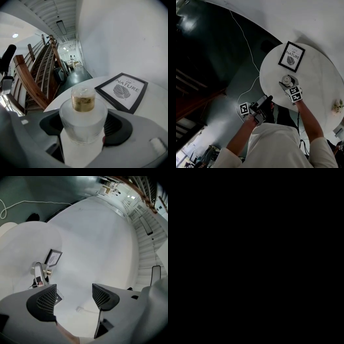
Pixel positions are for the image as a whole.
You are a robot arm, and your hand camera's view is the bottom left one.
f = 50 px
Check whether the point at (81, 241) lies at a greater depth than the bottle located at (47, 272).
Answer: Yes.
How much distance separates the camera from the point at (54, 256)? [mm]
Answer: 347 mm.
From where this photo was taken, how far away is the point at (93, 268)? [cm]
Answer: 69 cm.
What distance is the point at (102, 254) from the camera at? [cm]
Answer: 77 cm.
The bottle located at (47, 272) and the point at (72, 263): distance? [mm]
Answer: 456 mm.
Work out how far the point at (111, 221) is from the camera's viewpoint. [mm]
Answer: 1074 mm.
